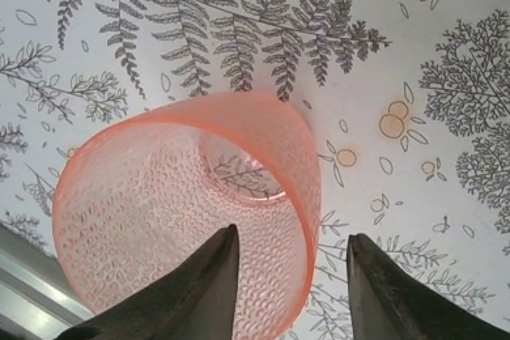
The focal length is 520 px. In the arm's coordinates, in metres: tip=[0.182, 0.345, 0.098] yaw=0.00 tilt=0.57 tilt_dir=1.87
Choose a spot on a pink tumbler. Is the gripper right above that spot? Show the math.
Pink tumbler: pixel (179, 204)
Going straight down, the gripper lands at: (331, 158)
Offset right in the picture ~ -0.059 m
Offset up in the picture ~ -0.013 m
Picture right, in the arm's axes = (cos(yaw), sin(yaw)) = (cos(0.00), sin(0.00)) = (1.000, 0.000)
Picture up, in the arm's axes = (-sin(yaw), cos(yaw)) = (0.000, 1.000)
Move = offset right * picture right + offset up * picture up = -0.059 * (1.000, 0.000) + (-0.013) * (0.000, 1.000) = (-0.059, -0.013) m
New position = tip + move = (0.182, 0.345) + (-0.059, -0.013) = (0.123, 0.332) m
Distance to move = sqrt((-0.059)**2 + (-0.013)**2) = 0.060 m
Lined up (within 0.02 m)? 0.060 >= 0.02, so no
